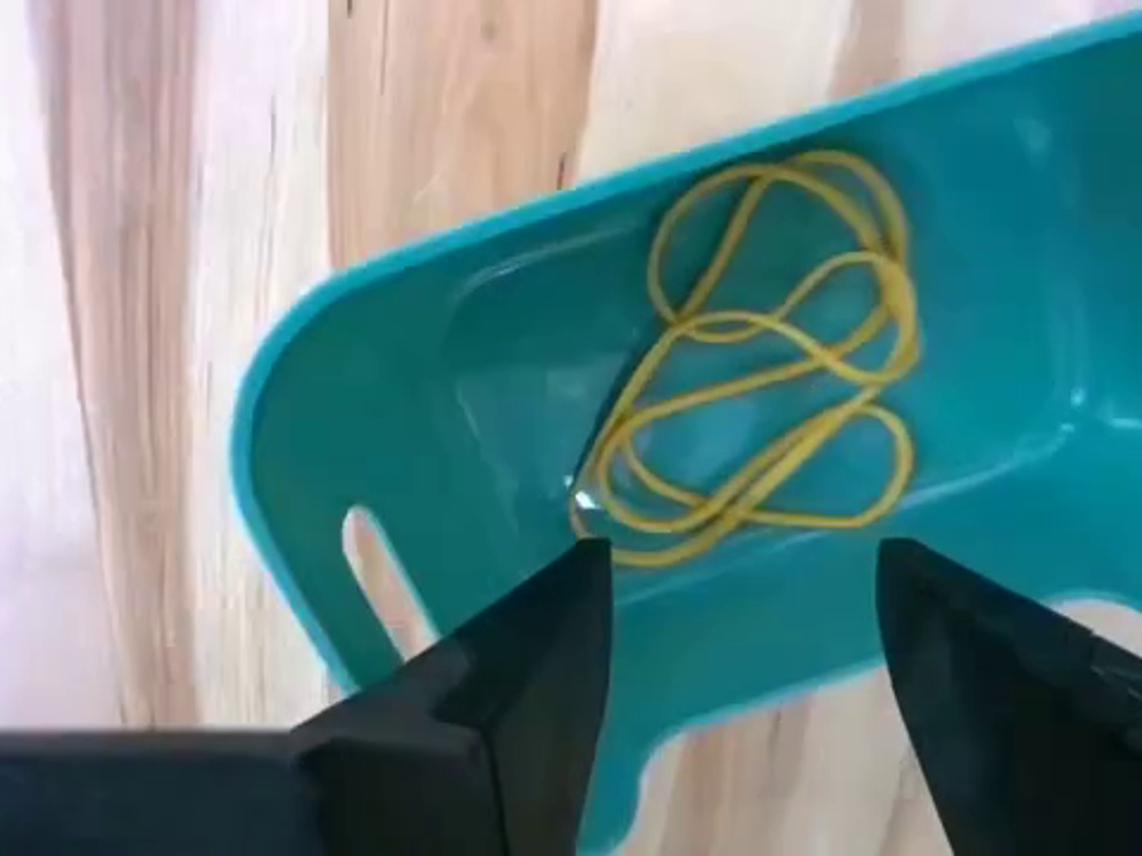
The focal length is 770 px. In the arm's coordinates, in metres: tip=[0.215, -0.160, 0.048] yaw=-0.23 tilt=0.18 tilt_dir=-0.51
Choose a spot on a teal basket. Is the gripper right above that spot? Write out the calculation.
Teal basket: at (1076, 155)
Where the gripper would land: (682, 426)
Offset right in the picture ≈ 0.073 m
Offset up in the picture ≈ 0.053 m
Picture right, in the arm's axes = (cos(yaw), sin(yaw)) = (cos(-0.23), sin(-0.23)) = (0.974, -0.228)
Picture up, in the arm's axes = (-sin(yaw), cos(yaw)) = (0.228, 0.974)
Move = offset right × picture right + offset up × picture up = 0.073 × (0.974, -0.228) + 0.053 × (0.228, 0.974) = (0.083, 0.035) m
New position = tip + move = (0.215, -0.160) + (0.083, 0.035) = (0.298, -0.125) m
Length of the move = √(0.083² + 0.035²) = 0.090 m
Lined up (within 0.02 m)? 0.090 ≥ 0.02, so no
